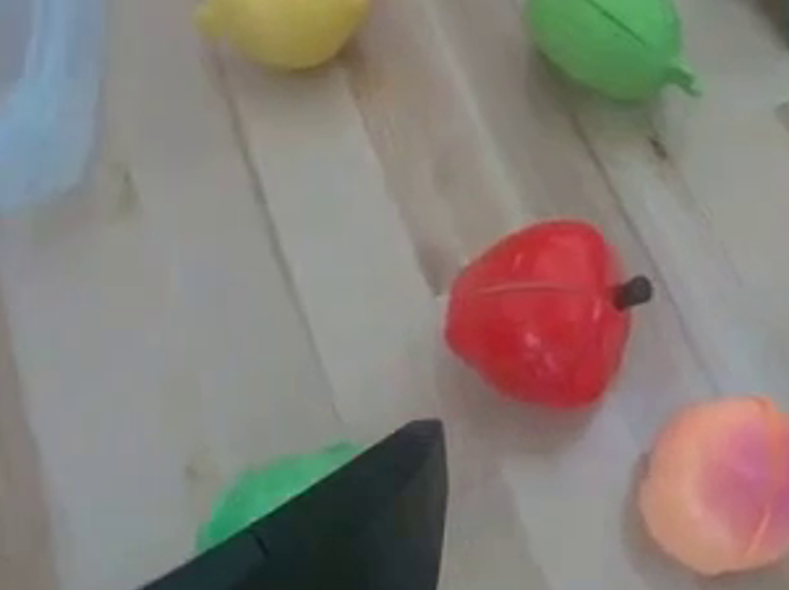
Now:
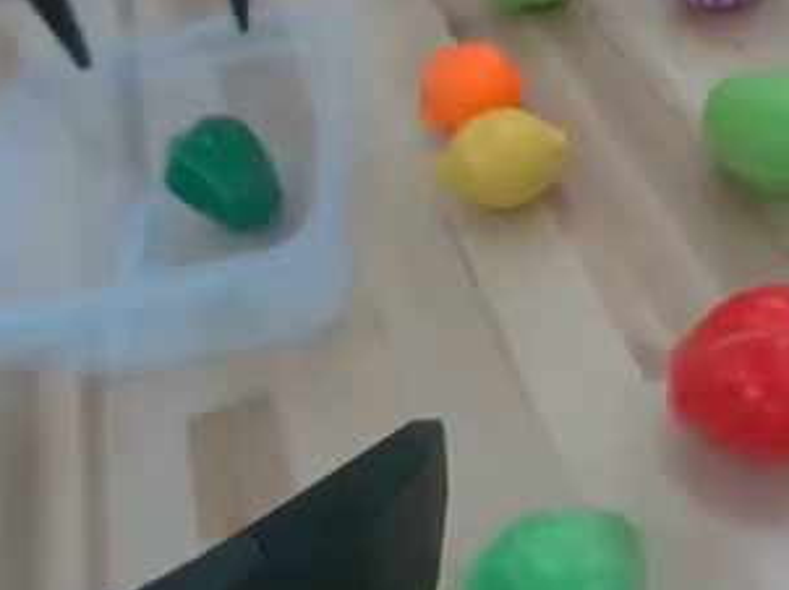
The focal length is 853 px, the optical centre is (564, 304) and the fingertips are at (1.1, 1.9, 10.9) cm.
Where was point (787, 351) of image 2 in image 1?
[572, 301]
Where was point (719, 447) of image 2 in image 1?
[492, 384]
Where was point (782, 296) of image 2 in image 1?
[576, 235]
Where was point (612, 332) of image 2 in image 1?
[399, 231]
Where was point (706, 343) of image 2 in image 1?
[489, 283]
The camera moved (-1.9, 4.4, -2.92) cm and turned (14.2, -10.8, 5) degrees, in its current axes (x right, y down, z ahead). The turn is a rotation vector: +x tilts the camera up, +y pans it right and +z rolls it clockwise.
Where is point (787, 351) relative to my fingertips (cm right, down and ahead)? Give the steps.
Same point in image 1: (572, 301)
Lens distortion: small
Corrected for the turn = (572, 301) rotated by (-14.2, 10.8, -5) degrees = (748, 511)
Shift in y = 511 - 351 = 160 px
Pixels from centre = 511 - 304 = 207 px
Depth = (focal length * move down - pixels from centre * move ahead) / shift = (853 * 4.4 - 207 * (-2.92)) / 160 = (3753.2 - (-604.44)) / 160 = 4357.64 / 160 = 27.2 cm
Right of the camera = (x - centre x) * depth / focal length = (787 - 564) * 27.2 / 853 = 7.1 cm
Down from the camera = (y - centre y) * depth / focal length = (351 - 304) * 27.2 / 853 = 1.5 cm
Offset = (right, down, depth) - fingertips = (7.1, 1.5, 27.2) - (1.1, 1.9, 10.9) = (6.0, -0.4, 16.3) cm
Between the fingers? no
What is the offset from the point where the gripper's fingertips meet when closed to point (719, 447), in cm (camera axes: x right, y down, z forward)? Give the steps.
Same point in image 1: (492, 384)
Lens distortion: small
Corrected for the turn = (492, 384) rotated by (-14.2, 10.8, -5) degrees = (672, 607)
Shift in y = 607 - 447 = 160 px
Pixels from centre = 607 - 304 = 303 px
Depth = (focal length * move down - pixels from centre * move ahead) / shift = (853 * 4.4 - 303 * (-2.92)) / 160 = (3753.2 - (-884.76)) / 160 = 4637.96 / 160 = 29.0 cm
Right of the camera = (x - centre x) * depth / focal length = (719 - 564) * 29.0 / 853 = 5.3 cm
Down from the camera = (y - centre y) * depth / focal length = (447 - 304) * 29.0 / 853 = 4.9 cm
Offset = (right, down, depth) - fingertips = (5.3, 4.9, 29.0) - (1.1, 1.9, 10.9) = (4.2, 3.0, 18.1) cm
Between the fingers? no
